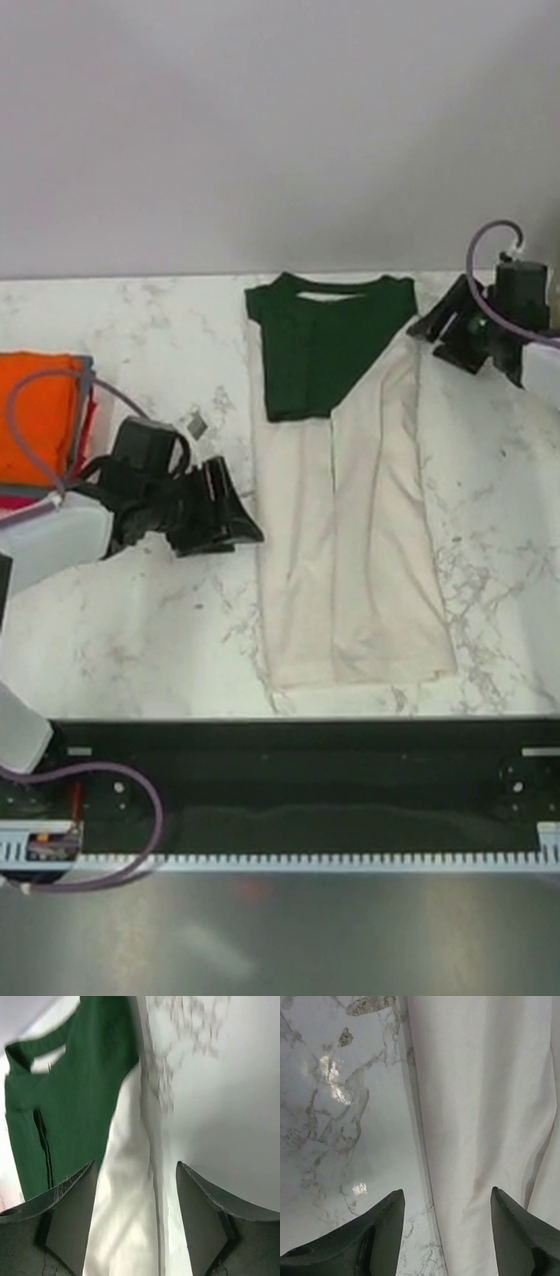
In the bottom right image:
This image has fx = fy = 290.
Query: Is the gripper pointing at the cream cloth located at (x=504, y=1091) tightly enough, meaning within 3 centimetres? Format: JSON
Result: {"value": false}
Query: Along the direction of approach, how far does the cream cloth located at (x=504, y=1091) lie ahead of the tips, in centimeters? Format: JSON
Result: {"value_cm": 8.6}
